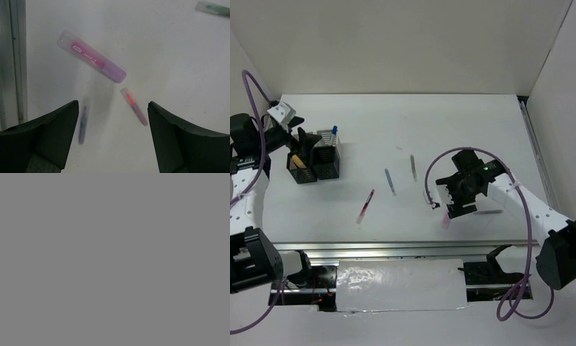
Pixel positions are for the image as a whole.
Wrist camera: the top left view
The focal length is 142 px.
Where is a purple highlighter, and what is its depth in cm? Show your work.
Location: (91, 56)
Edge pixels: (60, 35), (123, 79)
Span in the image = √((123 − 60)² + (79 − 35)²) = 77 px
True span ≈ 11.5 cm
Distance = focal length × true span ÷ span in the image = 142 × 11.5 ÷ 77 = 21.2 cm
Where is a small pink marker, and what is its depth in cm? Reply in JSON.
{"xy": [133, 105], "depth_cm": 28.6}
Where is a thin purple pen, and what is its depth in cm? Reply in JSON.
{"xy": [82, 124], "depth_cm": 28.7}
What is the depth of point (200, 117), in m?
0.36
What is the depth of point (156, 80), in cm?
27.0
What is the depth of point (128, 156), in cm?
38.7
